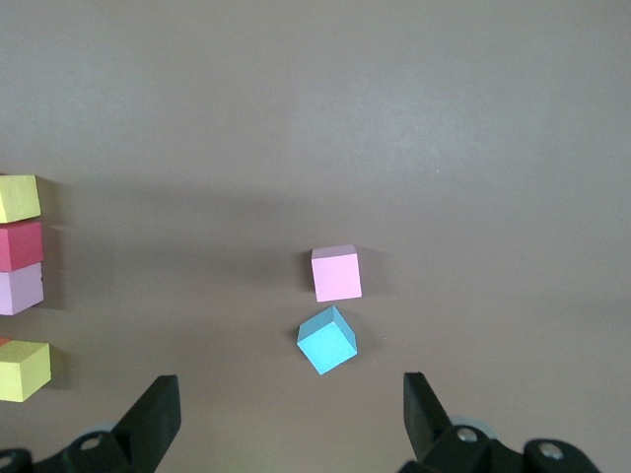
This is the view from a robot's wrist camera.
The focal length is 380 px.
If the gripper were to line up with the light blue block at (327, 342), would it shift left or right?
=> Right.
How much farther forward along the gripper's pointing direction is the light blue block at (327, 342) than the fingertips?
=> Approx. 346 mm.
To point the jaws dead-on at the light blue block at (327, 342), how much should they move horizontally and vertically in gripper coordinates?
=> Right: 28 mm, down: 124 mm.
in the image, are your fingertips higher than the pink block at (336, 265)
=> No.
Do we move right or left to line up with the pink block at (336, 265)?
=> Right.
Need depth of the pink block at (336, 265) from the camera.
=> Approx. 494 mm.
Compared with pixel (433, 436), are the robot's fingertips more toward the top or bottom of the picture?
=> Top.
